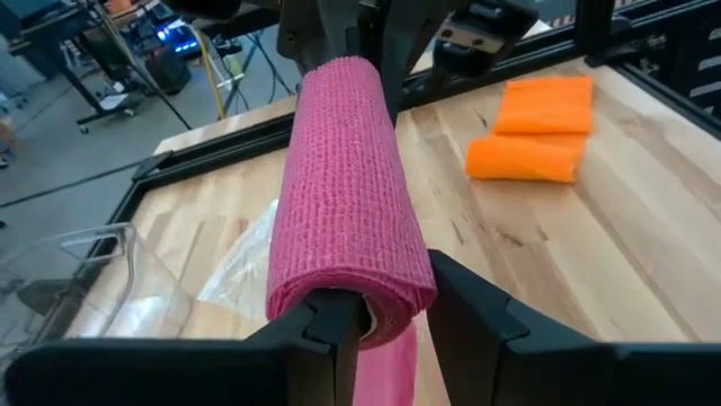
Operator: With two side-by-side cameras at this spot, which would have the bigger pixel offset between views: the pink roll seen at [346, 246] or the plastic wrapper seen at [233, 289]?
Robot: the pink roll
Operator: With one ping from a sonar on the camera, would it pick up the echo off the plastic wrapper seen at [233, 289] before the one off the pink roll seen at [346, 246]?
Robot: no
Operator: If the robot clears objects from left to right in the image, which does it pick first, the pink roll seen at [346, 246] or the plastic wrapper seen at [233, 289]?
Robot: the plastic wrapper
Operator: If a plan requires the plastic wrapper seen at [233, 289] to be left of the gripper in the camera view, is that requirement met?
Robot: yes
